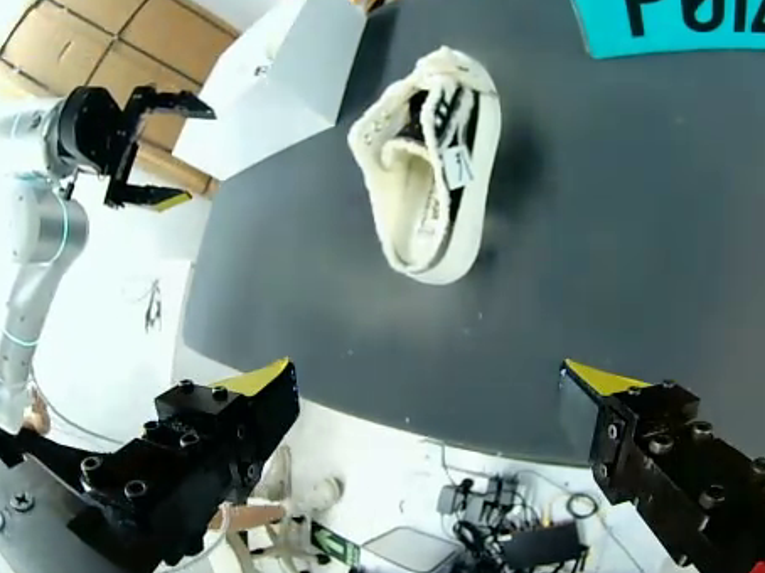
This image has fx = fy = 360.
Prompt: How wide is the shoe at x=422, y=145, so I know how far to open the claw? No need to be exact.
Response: 125 mm

